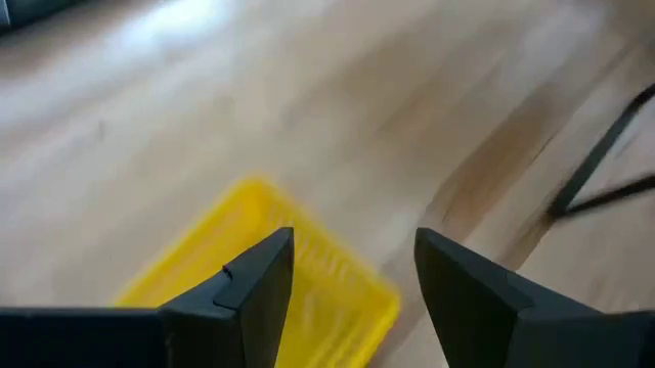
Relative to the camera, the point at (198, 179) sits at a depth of 24.9 centimetres.
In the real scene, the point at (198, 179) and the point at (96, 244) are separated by 7.9 centimetres, point to point.
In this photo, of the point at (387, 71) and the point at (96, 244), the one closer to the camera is the point at (96, 244).
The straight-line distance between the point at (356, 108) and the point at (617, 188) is 24.7 centimetres.
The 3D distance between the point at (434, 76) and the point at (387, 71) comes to 4.6 centimetres.
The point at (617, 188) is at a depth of 29.7 centimetres.
